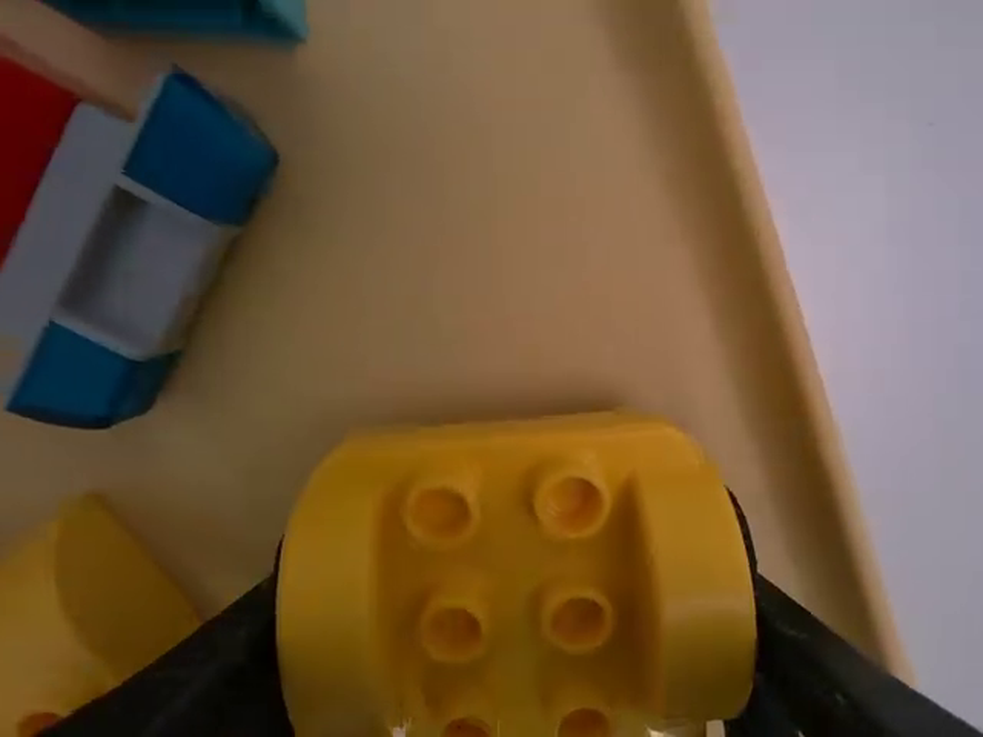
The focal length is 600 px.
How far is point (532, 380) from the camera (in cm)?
9.5
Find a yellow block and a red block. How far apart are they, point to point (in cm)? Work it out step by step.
Yellow block: pixel (541, 576), depth: about 7.4 cm
Red block: pixel (36, 106), depth: about 7.1 cm
Difference across the image: about 8.3 cm
Depth difference = 7.4 - 7.1 = 0.3 cm
Straight-line distance = sqrt(difference across the image^2 + depth difference^2) = sqrt(8.3^2 + 0.3^2) = 8.3 cm
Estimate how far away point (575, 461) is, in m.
0.074
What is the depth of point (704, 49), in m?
0.085
